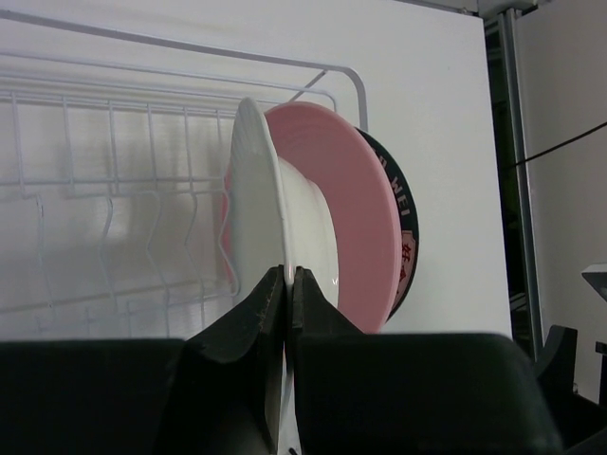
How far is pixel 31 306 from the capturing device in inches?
11.11

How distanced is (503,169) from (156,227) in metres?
0.725

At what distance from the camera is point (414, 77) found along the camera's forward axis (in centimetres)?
49.7

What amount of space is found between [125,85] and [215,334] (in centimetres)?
30.8

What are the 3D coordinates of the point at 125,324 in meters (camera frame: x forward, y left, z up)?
(0.317, 0.156, -0.083)

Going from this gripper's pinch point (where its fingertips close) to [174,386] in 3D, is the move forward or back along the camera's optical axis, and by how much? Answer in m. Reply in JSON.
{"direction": "back", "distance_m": 0.113}

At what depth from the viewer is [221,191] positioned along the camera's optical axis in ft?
1.170

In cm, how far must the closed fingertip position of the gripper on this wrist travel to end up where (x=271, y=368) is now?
6.2

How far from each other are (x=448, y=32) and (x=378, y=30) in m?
0.136

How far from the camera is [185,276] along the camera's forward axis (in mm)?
342

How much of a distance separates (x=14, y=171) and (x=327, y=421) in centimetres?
33.6

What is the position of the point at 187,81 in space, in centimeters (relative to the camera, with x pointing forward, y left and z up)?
(34.2, 11.1, 13.6)

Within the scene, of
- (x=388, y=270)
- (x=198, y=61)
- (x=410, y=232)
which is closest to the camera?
(x=388, y=270)

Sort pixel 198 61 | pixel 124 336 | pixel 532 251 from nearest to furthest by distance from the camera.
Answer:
pixel 124 336 < pixel 198 61 < pixel 532 251

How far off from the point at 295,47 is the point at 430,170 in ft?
0.802

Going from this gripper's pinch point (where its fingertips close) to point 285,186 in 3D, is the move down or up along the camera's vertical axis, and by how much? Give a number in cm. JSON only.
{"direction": "up", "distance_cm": 3.6}

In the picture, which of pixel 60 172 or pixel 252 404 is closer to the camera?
pixel 252 404

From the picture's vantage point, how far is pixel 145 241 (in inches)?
12.75

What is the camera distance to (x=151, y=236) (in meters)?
0.323

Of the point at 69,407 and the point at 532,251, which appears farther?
the point at 532,251

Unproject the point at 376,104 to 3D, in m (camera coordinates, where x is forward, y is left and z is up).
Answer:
(0.461, -0.086, 0.153)

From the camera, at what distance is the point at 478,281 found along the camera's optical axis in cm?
57.5

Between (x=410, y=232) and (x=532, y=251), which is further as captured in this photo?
(x=532, y=251)

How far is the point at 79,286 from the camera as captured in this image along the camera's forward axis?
0.298m

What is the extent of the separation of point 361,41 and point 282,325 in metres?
0.425

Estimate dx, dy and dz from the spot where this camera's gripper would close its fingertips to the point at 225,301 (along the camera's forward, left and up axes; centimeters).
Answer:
(21.5, 7.3, -5.4)

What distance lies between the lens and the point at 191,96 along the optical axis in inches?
13.50
